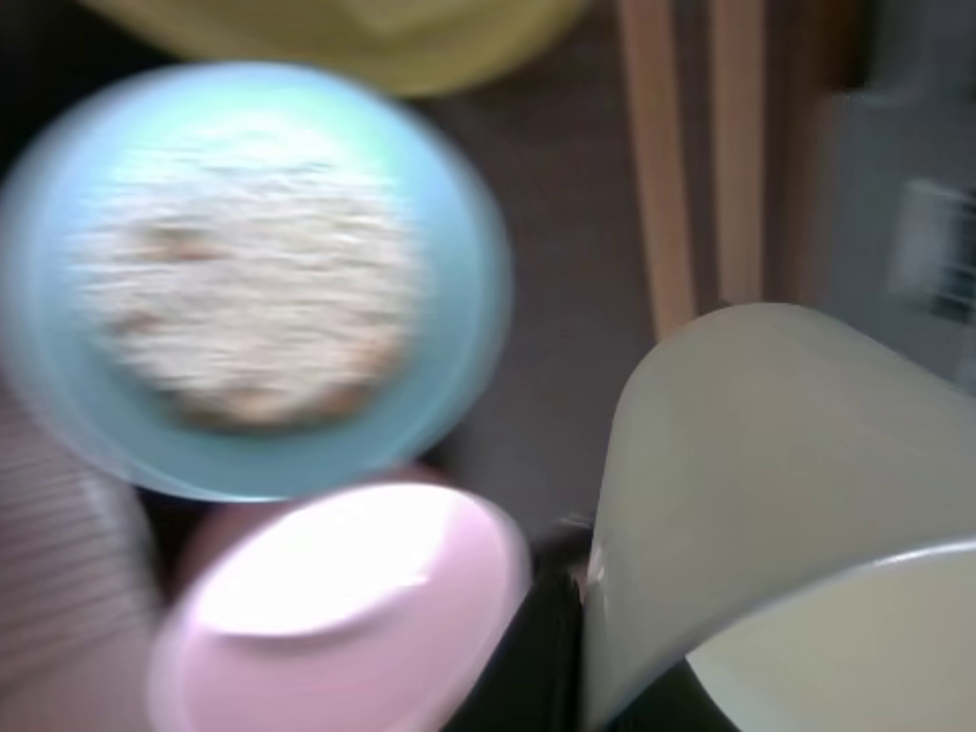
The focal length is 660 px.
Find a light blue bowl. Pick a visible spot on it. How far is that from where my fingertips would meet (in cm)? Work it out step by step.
Where the fingertips would meet: pixel (570, 601), depth ≈ 9.5 cm
Light blue bowl: pixel (104, 413), depth ≈ 17.9 cm
Ahead = object depth - fingertip depth = 17.9 - 9.5 = 8.4 cm
Right of the fingertips ≈ -12.8 cm
Down from the fingertips ≈ -2.1 cm
Straight-line distance = √(ahead² + right² + down²) = √(8.4² + (-12.8)² + (-2.1)²) = 15.5 cm
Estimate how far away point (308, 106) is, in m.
0.187
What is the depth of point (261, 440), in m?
0.207
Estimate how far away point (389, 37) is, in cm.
20.4
